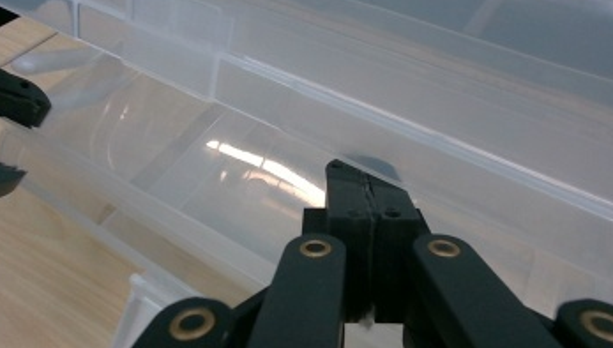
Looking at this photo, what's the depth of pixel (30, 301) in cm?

27.1 cm

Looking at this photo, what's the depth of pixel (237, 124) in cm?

35.5 cm

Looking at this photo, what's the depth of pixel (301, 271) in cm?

6.9 cm

